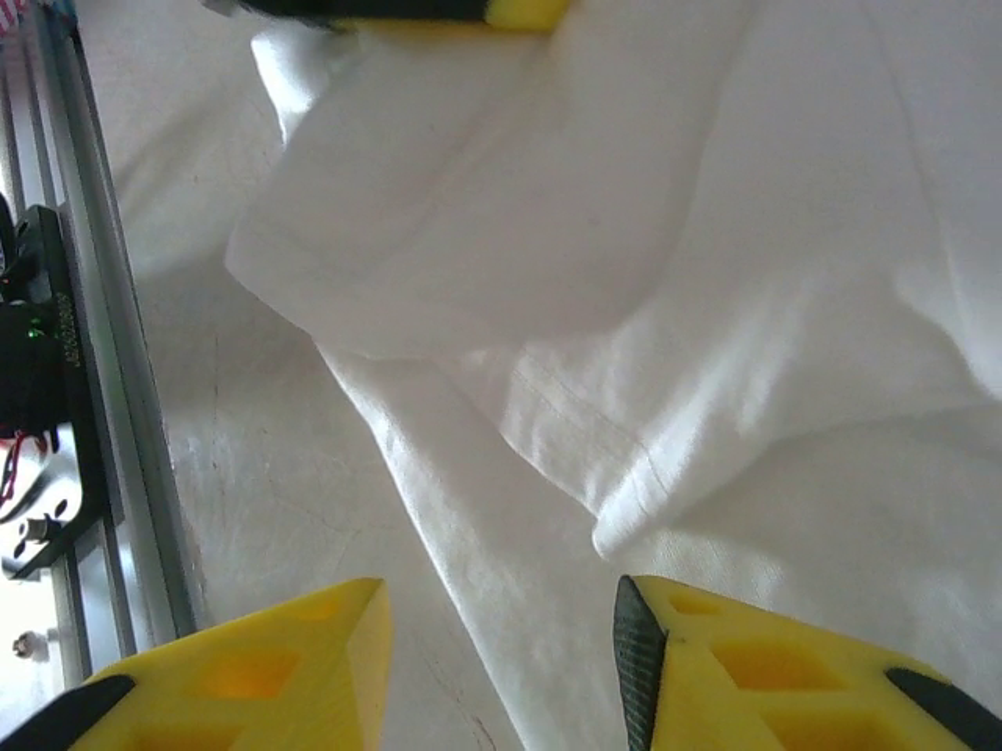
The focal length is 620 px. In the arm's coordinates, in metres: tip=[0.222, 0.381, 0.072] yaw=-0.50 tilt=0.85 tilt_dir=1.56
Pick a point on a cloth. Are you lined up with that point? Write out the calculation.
Cloth: at (645, 277)
Going straight down, the gripper lands at: (624, 587)
Error right in the image: about 0.011 m
Error up in the image: about 0.074 m
Image right, in the arm's axes = (cos(yaw), sin(yaw)) = (cos(-0.50), sin(-0.50)) = (0.878, -0.479)
Image up, in the arm's axes = (-sin(yaw), cos(yaw)) = (0.479, 0.878)
Move = error right * image right + error up * image up = 0.011 * (0.878, -0.479) + 0.074 * (0.479, 0.878) = (0.045, 0.060) m
New position = tip + move = (0.222, 0.381) + (0.045, 0.060) = (0.267, 0.441) m
Distance to move = sqrt(0.045^2 + 0.060^2) = 0.075 m
Lined up (within 0.02 m)? 0.075 >= 0.02, so no
